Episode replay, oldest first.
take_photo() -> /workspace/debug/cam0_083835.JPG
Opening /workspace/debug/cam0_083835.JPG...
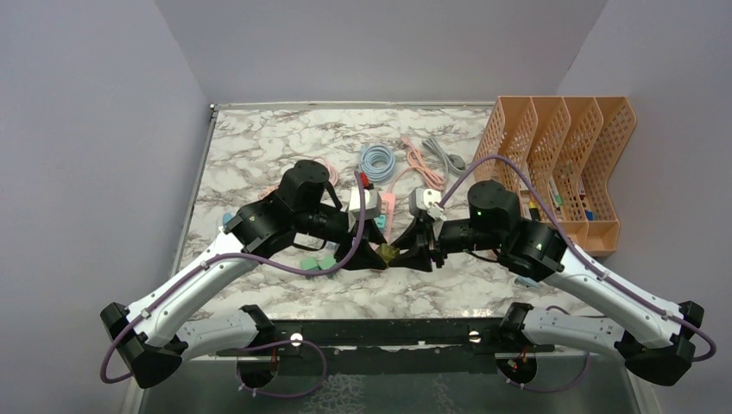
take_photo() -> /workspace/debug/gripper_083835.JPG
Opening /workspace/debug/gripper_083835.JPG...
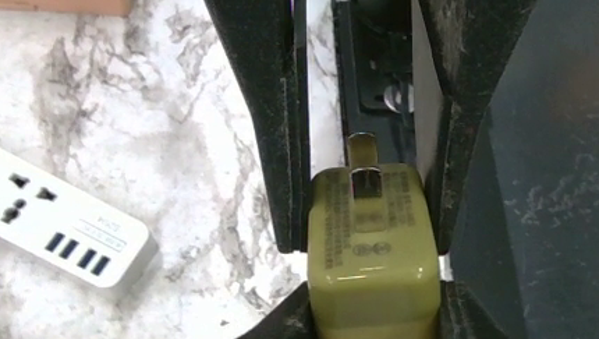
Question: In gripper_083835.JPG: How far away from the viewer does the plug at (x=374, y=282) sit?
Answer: Around 11.7 cm.

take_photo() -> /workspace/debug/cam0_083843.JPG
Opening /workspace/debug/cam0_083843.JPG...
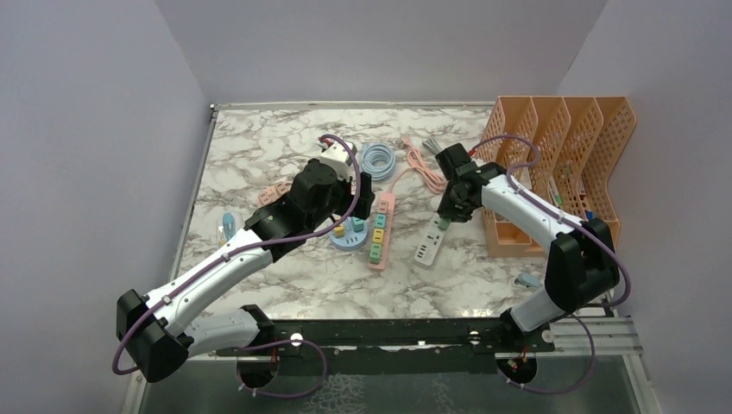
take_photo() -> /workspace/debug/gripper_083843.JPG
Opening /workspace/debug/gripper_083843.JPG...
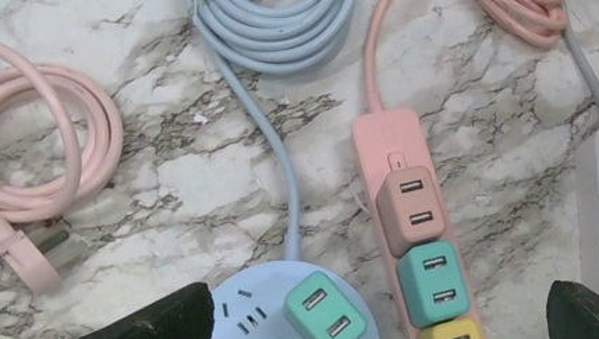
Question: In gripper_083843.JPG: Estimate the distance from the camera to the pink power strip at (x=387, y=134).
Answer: Around 37.8 cm.

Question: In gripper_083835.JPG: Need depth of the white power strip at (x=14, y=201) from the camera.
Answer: Around 41.0 cm.

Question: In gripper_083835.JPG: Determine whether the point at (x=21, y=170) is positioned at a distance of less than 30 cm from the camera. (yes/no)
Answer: No.

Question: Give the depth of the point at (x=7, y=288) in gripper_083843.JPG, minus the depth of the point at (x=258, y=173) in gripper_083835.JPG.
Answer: -9.1 cm.

